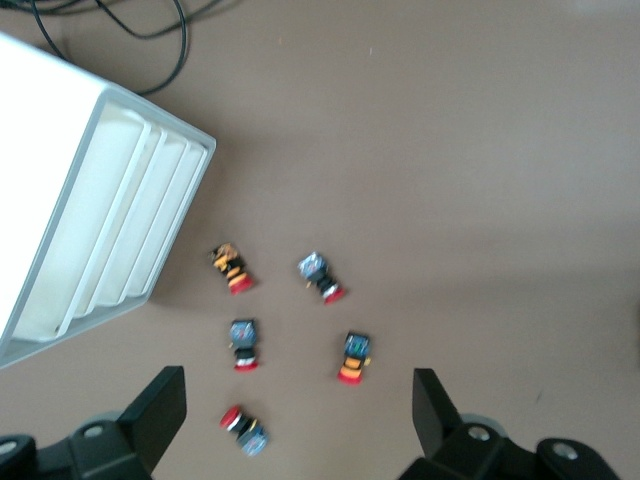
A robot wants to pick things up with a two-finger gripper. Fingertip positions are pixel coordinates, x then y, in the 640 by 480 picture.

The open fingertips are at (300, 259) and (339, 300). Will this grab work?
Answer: Yes

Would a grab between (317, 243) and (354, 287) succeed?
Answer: No

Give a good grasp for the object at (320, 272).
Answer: [[309, 286], [335, 269]]

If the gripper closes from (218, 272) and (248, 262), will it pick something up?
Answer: Yes

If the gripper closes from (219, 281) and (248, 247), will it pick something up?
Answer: Yes

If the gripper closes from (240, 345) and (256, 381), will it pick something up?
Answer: No

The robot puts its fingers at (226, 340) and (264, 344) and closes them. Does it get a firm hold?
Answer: Yes

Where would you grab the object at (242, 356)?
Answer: [[229, 343], [262, 342]]

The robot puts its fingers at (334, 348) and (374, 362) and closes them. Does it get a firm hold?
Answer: Yes

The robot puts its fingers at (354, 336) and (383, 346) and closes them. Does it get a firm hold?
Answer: No

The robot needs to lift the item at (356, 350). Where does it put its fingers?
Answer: [[337, 351], [371, 359]]

